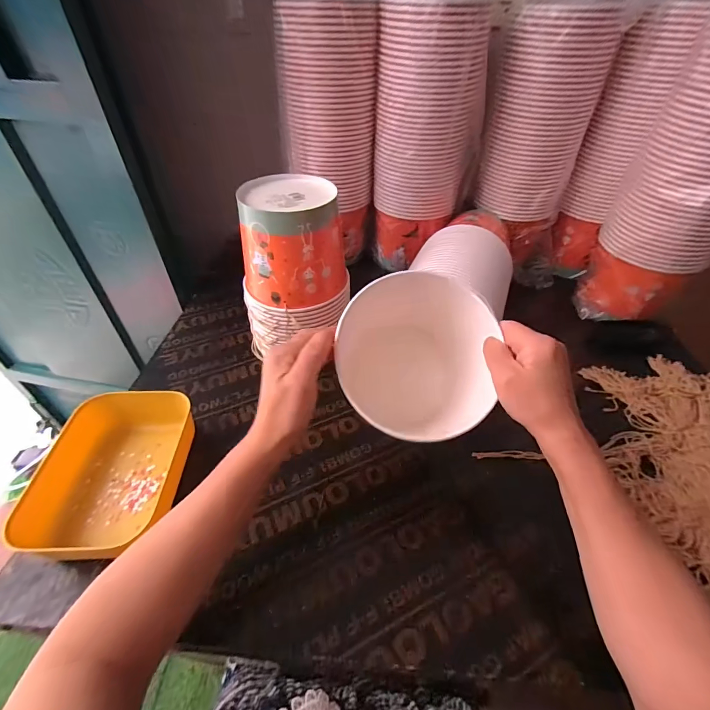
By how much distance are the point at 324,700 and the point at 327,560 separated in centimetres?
14.6

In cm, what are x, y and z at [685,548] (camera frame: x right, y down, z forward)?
(35.0, 20.5, 38.5)

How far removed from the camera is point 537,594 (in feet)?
1.23

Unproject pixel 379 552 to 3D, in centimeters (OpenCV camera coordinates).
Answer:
(2.7, 21.4, 39.5)

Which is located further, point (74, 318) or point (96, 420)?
point (74, 318)

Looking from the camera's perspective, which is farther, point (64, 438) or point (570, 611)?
point (64, 438)

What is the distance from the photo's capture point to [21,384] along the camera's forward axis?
3.746 ft

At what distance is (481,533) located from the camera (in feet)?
1.36

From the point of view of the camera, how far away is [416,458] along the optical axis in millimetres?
475

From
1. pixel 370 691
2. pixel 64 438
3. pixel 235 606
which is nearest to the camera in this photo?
pixel 370 691

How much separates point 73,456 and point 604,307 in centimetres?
82.4

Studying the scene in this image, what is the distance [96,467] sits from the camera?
1.460 feet

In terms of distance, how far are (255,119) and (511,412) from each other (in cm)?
71.6

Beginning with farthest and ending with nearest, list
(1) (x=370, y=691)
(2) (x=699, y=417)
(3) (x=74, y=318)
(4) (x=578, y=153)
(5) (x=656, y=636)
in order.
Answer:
(3) (x=74, y=318)
(4) (x=578, y=153)
(2) (x=699, y=417)
(1) (x=370, y=691)
(5) (x=656, y=636)

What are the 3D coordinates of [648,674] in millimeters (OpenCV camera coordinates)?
(209, 227, 259)

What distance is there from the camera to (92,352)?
3.136 feet

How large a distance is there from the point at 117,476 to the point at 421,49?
0.70 metres

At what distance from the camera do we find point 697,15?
18.37 inches

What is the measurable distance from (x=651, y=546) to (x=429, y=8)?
25.72 inches

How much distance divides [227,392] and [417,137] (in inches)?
20.17

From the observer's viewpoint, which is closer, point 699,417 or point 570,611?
point 570,611

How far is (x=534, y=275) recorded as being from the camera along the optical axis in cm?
75.0

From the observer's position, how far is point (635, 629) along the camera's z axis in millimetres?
270
